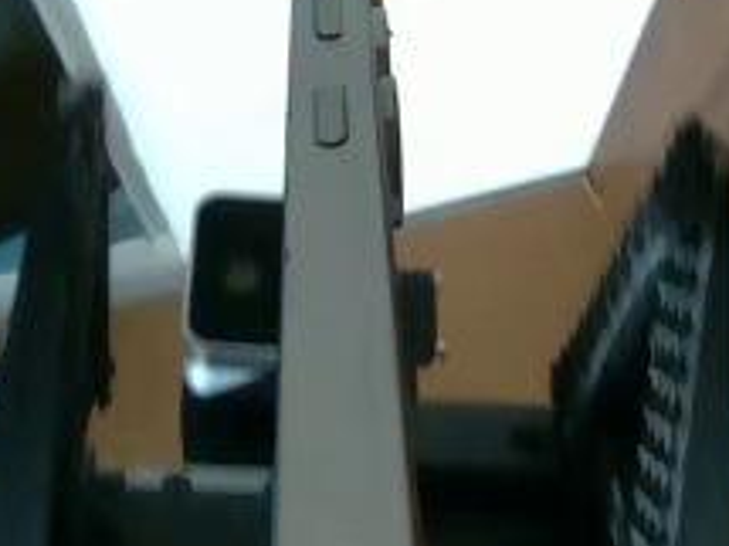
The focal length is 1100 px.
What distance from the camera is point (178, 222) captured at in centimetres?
84.3

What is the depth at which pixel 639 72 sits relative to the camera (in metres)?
0.775

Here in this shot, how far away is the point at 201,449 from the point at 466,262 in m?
0.683

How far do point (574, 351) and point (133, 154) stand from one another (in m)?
0.578

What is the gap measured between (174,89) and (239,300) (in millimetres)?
460

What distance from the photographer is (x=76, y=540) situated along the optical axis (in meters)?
0.186

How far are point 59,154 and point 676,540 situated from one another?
0.328 feet

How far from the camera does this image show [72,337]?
0.489ft

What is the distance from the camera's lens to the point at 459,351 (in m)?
0.886

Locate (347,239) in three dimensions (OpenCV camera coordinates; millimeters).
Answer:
(-2, -3, 104)

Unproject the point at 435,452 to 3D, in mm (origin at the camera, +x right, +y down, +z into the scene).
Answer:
(13, 34, 207)

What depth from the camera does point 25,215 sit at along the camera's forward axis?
2.721ft

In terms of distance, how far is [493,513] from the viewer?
20.4cm

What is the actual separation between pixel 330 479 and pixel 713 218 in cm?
8.5

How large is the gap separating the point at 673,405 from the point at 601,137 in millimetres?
743

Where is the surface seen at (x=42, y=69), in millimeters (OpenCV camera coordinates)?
(-200, -126, 676)

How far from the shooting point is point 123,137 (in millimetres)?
716

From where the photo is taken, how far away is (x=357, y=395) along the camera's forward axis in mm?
89
